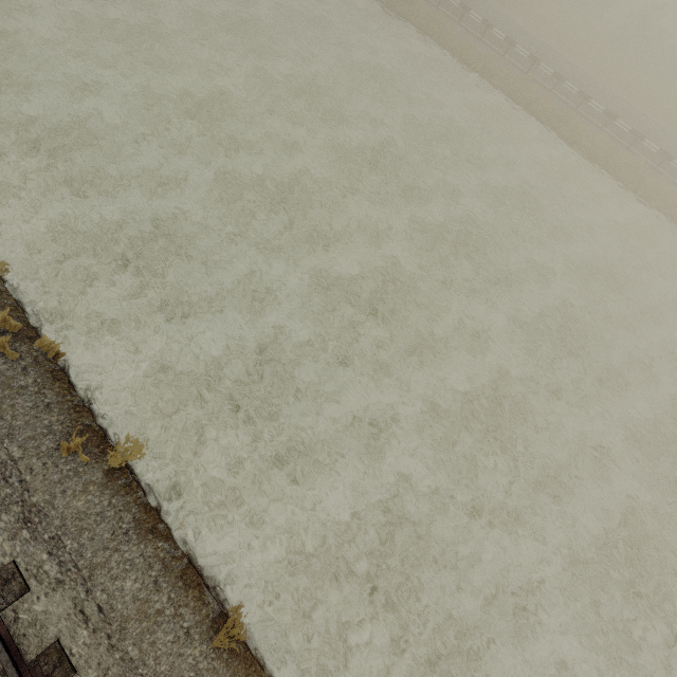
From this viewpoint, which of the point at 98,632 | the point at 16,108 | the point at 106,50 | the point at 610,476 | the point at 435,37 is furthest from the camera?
the point at 435,37

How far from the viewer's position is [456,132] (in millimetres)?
17688

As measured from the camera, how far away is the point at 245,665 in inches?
234

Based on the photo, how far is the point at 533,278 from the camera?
13.9 meters

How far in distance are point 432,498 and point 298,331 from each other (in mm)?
5869

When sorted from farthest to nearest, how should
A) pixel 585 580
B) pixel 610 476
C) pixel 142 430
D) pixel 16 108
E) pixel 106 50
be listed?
pixel 106 50
pixel 16 108
pixel 610 476
pixel 585 580
pixel 142 430

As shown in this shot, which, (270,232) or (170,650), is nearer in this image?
(170,650)

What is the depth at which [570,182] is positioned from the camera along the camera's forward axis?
18406 mm

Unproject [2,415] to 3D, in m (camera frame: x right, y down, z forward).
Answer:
(-6.35, 1.45, 6.40)

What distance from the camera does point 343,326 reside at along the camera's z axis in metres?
10.6

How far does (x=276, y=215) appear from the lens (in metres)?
12.1

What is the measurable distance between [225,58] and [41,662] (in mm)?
20621

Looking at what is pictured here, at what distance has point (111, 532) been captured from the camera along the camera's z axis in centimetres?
606

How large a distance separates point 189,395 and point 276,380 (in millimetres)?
2201

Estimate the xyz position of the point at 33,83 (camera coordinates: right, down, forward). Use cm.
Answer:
(-1078, -903, 1196)

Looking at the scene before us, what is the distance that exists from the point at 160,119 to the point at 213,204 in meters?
4.63

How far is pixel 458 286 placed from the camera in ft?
41.5

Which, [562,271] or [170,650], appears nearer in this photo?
[170,650]

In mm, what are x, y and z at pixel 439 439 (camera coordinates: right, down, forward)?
(2903, 2903, 9727)

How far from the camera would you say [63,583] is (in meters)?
5.50

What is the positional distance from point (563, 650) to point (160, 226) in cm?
1555

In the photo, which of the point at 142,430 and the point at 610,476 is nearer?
the point at 142,430

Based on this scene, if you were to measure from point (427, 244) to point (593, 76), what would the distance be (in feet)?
83.2
